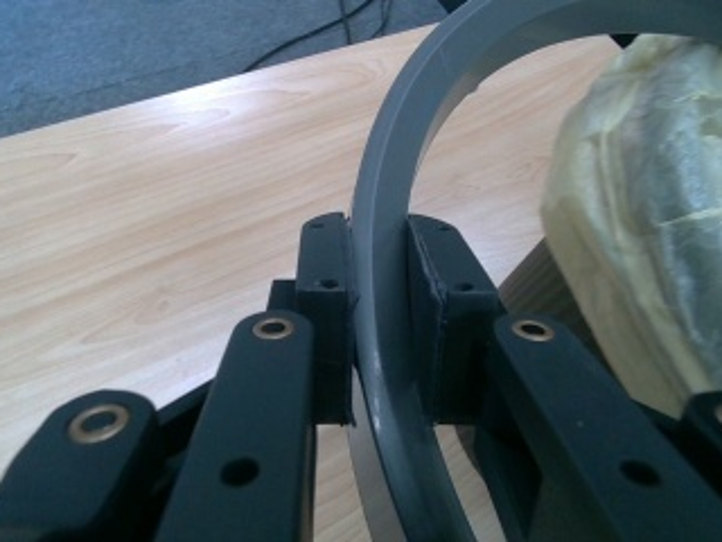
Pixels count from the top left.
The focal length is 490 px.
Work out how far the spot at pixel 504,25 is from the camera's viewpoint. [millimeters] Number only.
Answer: 137
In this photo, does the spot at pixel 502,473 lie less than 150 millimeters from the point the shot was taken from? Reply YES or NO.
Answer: YES
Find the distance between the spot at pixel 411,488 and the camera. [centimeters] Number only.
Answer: 8.2
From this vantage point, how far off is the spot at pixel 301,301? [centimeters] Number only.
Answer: 8.3
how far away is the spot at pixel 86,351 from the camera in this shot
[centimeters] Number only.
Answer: 35.0
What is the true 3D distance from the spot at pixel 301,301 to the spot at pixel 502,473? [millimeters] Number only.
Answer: 41
